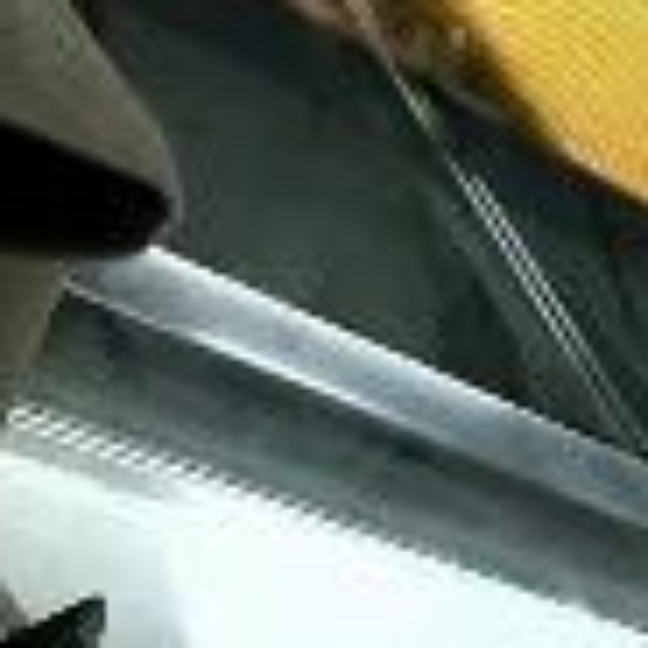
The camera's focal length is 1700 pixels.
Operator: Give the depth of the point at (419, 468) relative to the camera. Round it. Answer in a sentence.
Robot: In this image, the depth of the point at (419, 468) is roughly 30 centimeters.
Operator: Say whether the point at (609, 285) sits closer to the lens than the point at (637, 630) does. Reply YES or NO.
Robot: YES
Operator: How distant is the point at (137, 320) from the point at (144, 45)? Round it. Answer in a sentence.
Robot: The point at (144, 45) and the point at (137, 320) are 5 centimeters apart.
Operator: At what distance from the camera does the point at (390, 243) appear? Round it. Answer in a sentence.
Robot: The point at (390, 243) lies at roughly 27 centimeters from the camera.
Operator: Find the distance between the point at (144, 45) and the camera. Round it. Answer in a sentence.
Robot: The camera's distance to the point at (144, 45) comes out to 25 centimeters.
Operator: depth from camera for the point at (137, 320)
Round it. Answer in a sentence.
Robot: The z-distance from the camera to the point at (137, 320) is 27 centimeters.
